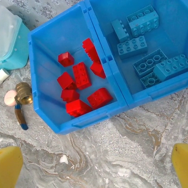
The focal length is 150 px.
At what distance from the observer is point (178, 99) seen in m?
0.292

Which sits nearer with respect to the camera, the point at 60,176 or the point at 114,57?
the point at 114,57

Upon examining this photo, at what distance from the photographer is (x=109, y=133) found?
0.320m

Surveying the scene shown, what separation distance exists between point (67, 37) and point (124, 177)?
1.113 ft

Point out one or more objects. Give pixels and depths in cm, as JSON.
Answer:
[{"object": "bright blue open-top plastic bin", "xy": [173, 85], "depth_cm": 25.5}]

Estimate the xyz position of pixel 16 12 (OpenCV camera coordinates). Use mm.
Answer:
(-258, -274, 511)

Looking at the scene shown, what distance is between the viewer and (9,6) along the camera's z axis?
0.494m

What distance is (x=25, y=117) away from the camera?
1.384 ft

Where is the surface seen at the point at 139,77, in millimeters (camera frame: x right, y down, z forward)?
(99, -36, 335)

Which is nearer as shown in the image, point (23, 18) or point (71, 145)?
point (71, 145)

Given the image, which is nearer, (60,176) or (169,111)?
(169,111)

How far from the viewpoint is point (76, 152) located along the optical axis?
1.090 feet

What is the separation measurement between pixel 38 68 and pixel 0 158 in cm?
27.2

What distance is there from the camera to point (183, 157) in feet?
0.268

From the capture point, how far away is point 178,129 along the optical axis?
27.5 cm

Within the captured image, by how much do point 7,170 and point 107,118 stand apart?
0.779 feet

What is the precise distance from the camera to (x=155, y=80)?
0.299 m

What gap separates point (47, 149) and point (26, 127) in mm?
90
